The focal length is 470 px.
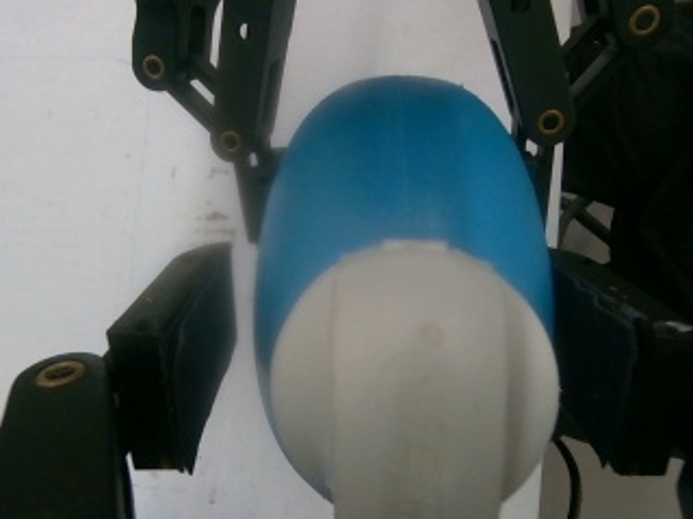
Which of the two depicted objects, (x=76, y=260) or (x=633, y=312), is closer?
(x=633, y=312)

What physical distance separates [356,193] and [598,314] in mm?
44

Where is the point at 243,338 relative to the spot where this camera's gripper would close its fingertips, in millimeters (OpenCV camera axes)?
(-80, 49, 223)

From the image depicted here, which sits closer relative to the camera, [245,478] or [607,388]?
[607,388]

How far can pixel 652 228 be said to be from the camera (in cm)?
43.5

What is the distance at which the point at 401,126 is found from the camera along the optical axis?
80 millimetres

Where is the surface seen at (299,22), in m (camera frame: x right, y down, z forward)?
(-0.035, -0.176, 0.346)

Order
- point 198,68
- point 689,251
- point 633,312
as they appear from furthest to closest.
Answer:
1. point 689,251
2. point 198,68
3. point 633,312

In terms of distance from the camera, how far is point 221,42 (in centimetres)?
9.8

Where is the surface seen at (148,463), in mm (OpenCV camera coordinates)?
(-31, 32, 72)

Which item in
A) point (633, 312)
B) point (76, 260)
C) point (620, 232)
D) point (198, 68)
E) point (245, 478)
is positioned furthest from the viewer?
point (620, 232)

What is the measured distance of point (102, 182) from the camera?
0.352 meters

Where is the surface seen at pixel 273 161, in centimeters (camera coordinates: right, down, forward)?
(-1.8, -2.4, 11.4)

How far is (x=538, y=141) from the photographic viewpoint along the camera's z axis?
0.100m

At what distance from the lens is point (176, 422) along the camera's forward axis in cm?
7.1

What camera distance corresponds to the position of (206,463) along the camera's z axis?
332 mm

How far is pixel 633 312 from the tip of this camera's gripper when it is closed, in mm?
56

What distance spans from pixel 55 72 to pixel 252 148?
0.348 meters

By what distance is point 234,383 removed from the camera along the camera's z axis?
33.4 cm

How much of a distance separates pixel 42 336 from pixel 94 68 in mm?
211

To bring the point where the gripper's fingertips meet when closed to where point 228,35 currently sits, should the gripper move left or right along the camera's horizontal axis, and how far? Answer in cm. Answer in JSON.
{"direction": "left", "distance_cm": 3.1}

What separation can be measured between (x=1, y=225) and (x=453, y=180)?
40.4 cm

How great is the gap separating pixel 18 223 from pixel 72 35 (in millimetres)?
154

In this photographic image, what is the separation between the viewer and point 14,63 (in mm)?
364

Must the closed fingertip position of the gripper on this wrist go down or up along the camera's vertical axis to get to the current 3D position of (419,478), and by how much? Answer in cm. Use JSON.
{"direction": "down", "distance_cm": 1.7}

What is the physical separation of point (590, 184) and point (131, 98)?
0.431 metres

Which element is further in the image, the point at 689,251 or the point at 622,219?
the point at 622,219
